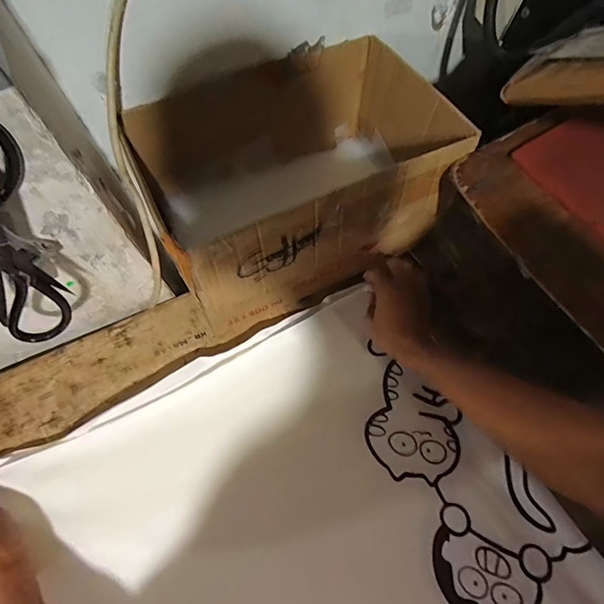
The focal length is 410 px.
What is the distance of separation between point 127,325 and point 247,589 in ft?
1.120

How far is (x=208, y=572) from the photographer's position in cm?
41.5

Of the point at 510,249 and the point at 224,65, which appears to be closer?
the point at 510,249

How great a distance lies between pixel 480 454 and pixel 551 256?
240 millimetres

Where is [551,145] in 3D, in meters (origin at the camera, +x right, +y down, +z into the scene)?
(0.303, -0.190, 0.503)

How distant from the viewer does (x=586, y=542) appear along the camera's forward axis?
449 millimetres

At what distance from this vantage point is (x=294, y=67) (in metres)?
0.558

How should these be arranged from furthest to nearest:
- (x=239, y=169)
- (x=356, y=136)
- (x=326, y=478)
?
(x=356, y=136), (x=239, y=169), (x=326, y=478)

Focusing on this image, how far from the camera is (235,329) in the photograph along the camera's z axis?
0.561 m

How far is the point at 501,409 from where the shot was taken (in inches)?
15.48

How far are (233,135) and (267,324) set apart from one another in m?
0.280

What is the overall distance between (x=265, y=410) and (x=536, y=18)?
0.592 meters

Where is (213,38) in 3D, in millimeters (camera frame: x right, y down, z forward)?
(-107, -319, 502)

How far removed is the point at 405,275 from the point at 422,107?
0.221 metres

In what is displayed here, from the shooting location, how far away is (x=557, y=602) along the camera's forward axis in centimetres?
42.6

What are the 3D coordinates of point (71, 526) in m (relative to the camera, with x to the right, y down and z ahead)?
(-0.235, 0.229, 0.424)

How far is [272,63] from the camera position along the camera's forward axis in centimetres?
54.7

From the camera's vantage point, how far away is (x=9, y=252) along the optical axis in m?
0.333

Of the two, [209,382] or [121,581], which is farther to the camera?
[209,382]

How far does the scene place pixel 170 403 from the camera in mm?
481

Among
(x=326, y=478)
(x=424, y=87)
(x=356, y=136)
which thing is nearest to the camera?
(x=326, y=478)

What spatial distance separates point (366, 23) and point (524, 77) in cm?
25.3

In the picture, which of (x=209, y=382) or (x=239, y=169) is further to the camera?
(x=239, y=169)
